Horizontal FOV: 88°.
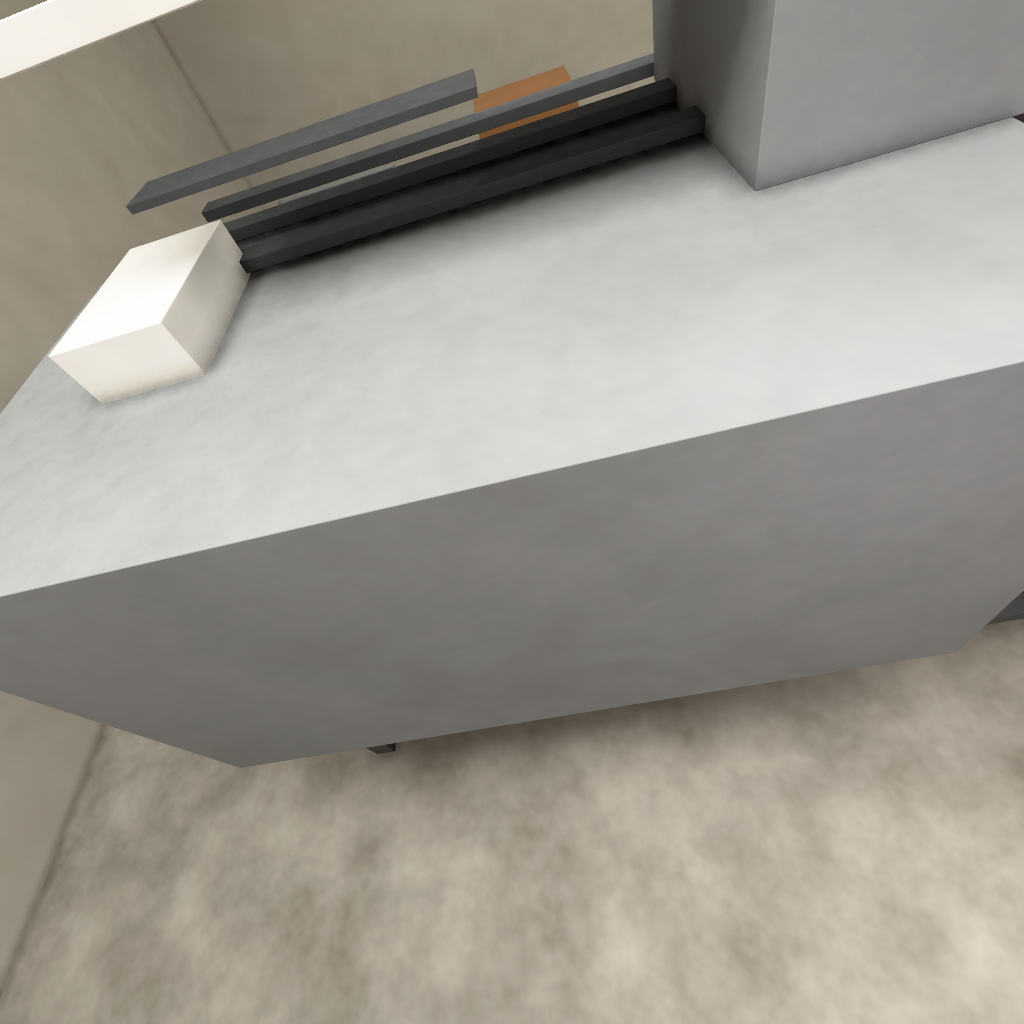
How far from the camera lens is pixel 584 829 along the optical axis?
1.823 meters

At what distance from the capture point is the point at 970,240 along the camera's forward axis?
60.8cm

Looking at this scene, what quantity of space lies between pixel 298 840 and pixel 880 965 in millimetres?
1935

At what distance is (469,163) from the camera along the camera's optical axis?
1091mm

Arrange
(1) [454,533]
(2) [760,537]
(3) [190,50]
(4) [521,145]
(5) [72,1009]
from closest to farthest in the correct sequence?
(1) [454,533], (2) [760,537], (4) [521,145], (5) [72,1009], (3) [190,50]

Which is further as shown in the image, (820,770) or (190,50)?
(190,50)

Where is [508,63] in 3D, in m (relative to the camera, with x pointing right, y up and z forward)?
(-0.030, 3.868, 4.534)

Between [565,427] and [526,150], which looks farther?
[526,150]

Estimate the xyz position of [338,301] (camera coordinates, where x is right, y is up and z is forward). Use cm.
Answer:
(-29.8, 36.1, 90.2)

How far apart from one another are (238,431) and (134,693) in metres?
0.547

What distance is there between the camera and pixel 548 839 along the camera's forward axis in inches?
72.11

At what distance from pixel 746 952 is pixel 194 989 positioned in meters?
1.849

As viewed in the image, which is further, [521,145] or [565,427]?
[521,145]

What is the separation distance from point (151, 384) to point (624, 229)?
804 millimetres

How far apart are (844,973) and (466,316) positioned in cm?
199.1

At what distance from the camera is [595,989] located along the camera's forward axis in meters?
1.575

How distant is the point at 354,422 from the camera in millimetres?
690

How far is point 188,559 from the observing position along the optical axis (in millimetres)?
630

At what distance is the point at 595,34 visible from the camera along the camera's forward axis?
4433mm

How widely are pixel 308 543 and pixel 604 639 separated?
20.78 inches

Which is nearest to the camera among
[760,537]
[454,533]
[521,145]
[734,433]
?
[734,433]

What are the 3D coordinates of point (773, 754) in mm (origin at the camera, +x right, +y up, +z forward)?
(904, -838, 1817)

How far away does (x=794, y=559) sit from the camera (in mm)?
750
